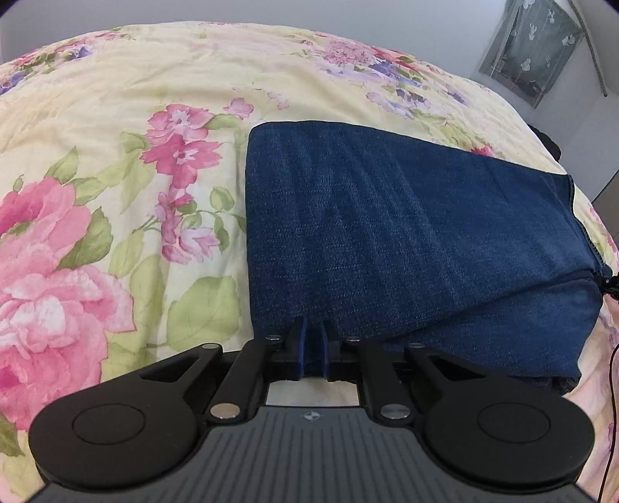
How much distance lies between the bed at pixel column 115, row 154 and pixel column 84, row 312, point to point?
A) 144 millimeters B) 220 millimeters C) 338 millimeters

A) 144 millimeters

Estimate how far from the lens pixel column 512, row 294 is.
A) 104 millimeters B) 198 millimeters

B) 198 millimeters

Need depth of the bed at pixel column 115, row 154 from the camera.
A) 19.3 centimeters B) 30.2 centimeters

A) 19.3 centimeters

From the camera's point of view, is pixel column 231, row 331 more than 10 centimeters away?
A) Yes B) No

A) Yes

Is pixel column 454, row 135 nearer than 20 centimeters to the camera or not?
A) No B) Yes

A) No

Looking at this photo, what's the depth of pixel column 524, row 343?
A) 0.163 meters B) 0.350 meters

A) 0.163 meters

